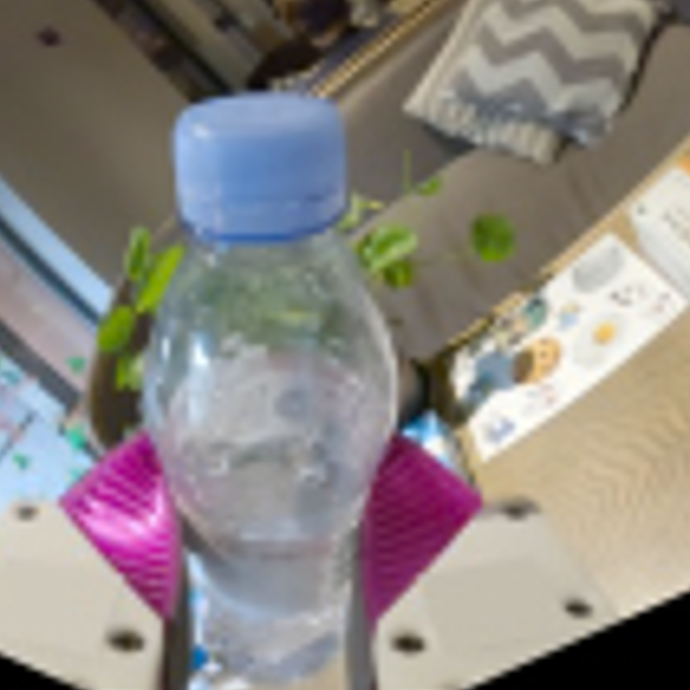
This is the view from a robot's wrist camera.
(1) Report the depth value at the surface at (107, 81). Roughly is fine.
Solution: About 2.4m from the camera.
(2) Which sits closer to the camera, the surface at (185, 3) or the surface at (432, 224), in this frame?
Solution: Closer: the surface at (432, 224)
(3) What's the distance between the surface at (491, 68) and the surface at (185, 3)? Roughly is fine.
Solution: Just about 4.3m.
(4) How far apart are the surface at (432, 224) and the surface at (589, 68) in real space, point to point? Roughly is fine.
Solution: That's roughly 0.5m.
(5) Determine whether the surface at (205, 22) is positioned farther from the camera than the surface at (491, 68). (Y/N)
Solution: Y
